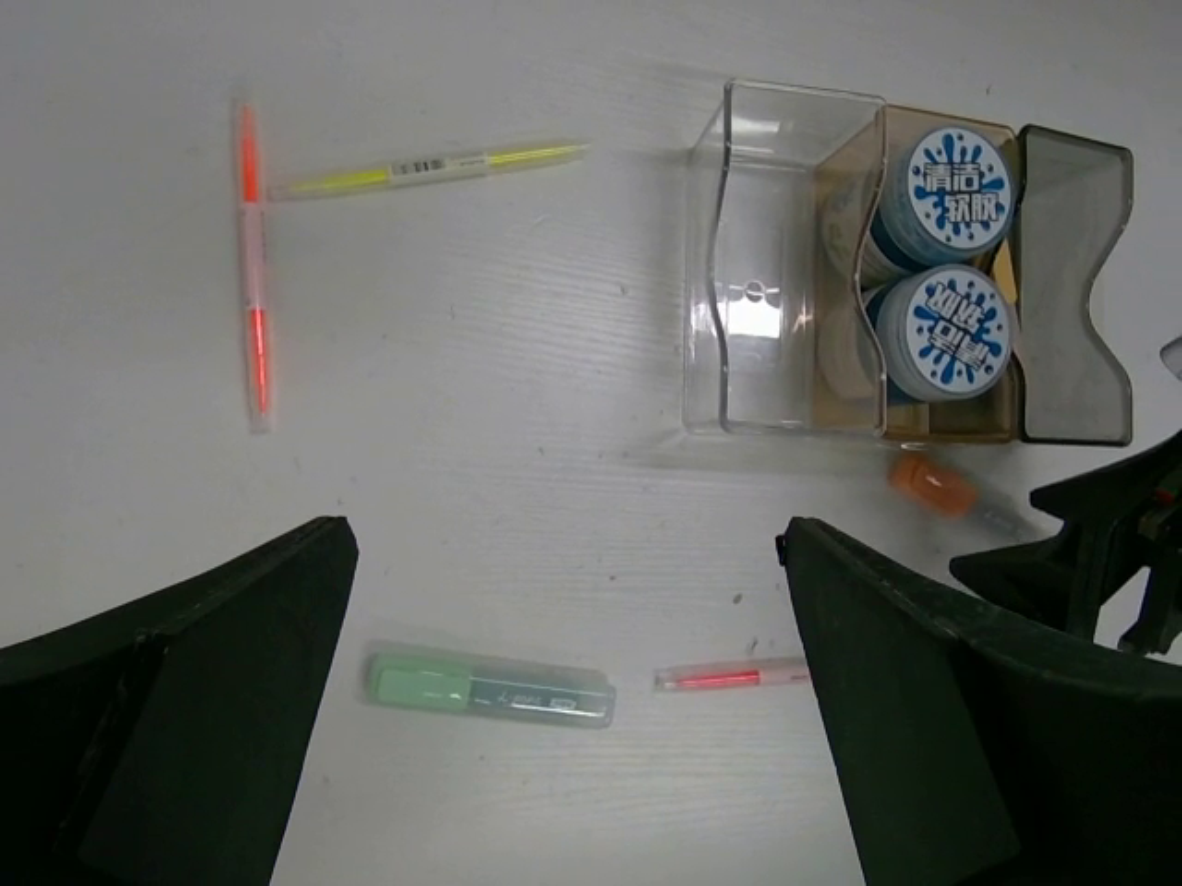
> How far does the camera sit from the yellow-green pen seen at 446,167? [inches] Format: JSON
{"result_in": 13.7}
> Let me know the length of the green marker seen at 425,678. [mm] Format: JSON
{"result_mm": 121}
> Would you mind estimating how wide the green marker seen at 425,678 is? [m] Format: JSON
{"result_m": 0.026}
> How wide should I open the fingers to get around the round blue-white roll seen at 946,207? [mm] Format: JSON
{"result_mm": 70}
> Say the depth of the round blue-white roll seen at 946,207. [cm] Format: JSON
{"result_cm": 33.8}
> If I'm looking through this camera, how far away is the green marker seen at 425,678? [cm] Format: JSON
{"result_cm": 33.2}
